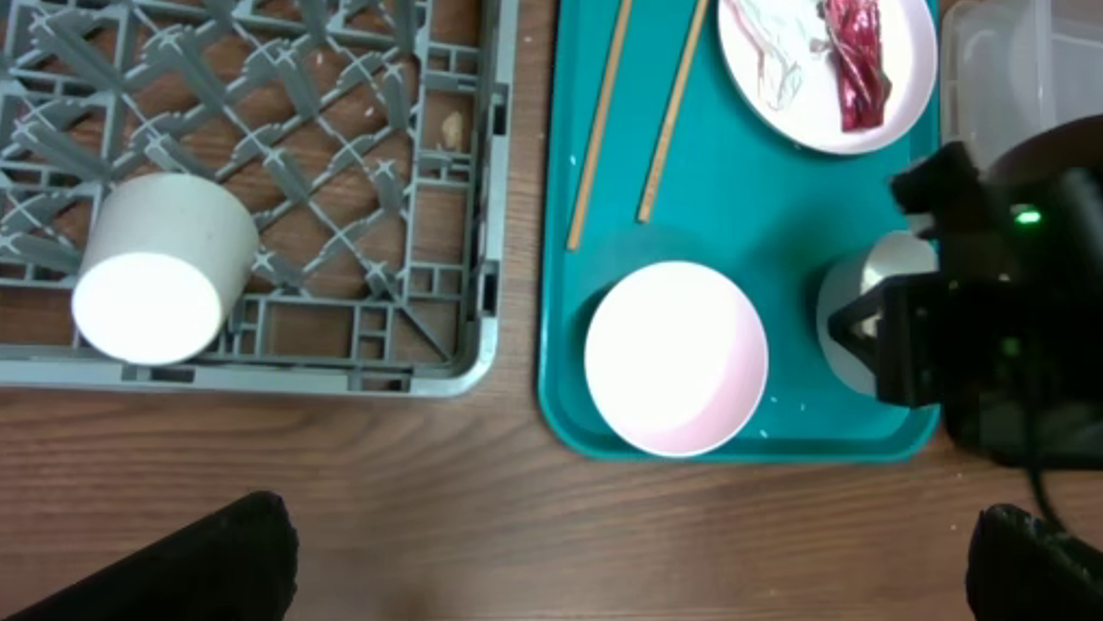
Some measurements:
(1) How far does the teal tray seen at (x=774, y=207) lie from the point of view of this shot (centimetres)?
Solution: Around 52.0 cm
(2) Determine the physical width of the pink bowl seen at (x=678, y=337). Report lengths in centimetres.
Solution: Around 11.7 cm
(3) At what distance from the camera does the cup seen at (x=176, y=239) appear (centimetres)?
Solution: Around 31.9 cm
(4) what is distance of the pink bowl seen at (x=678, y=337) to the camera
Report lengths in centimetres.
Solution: Around 46.4 cm
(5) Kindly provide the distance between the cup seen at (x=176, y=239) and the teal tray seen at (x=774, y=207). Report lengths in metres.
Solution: Around 0.372 m
